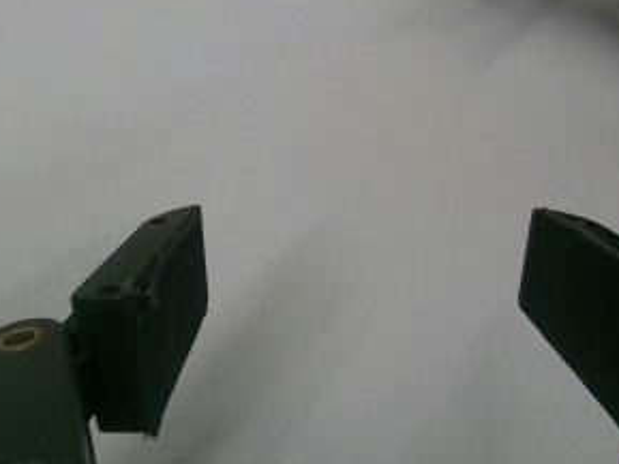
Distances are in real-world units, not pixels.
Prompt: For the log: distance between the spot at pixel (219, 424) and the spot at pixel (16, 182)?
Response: Measured point to point, the spot at pixel (219, 424) and the spot at pixel (16, 182) are 10 cm apart.

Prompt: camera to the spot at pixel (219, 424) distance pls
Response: In camera coordinates, the spot at pixel (219, 424) has a depth of 13 cm.

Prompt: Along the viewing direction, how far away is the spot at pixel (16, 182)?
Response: The distance between the lens and the spot at pixel (16, 182) is 15 cm.

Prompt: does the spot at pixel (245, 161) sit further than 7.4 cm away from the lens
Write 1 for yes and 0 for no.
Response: 1

